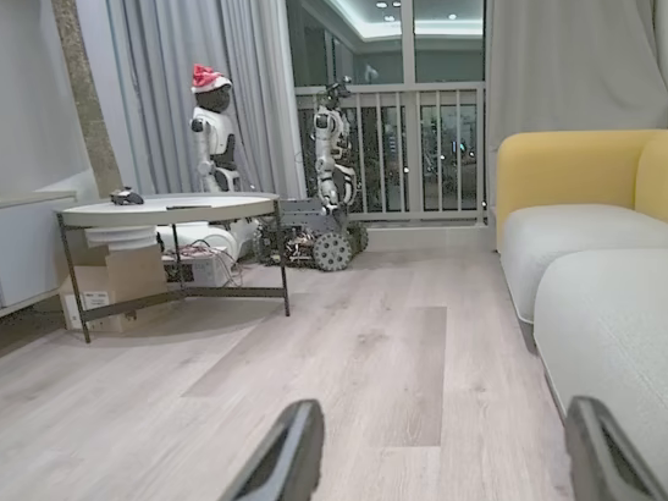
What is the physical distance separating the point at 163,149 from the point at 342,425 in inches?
109.96

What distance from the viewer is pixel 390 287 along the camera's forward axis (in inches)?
115.02

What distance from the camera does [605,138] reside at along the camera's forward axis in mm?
2749

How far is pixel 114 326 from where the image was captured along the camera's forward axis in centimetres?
253.8

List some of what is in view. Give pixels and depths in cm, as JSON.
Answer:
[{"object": "round table", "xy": [174, 210], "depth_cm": 233.5}]

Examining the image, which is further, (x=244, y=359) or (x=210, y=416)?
(x=244, y=359)

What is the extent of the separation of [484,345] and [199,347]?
3.278 feet

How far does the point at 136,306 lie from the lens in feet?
8.201

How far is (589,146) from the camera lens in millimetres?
2753

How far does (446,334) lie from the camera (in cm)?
213.7

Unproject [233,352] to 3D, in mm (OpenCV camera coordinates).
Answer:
(-334, 353, 2150)

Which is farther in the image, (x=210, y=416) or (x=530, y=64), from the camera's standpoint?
(x=530, y=64)

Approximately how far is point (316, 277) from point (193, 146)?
4.090ft

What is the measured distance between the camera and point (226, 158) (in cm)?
369.8

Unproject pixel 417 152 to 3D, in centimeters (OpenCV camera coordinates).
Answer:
(56.2, -64.9, 414.7)

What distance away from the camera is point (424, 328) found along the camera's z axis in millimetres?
2221

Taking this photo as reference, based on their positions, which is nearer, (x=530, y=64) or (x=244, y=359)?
(x=244, y=359)

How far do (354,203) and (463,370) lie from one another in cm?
229.8
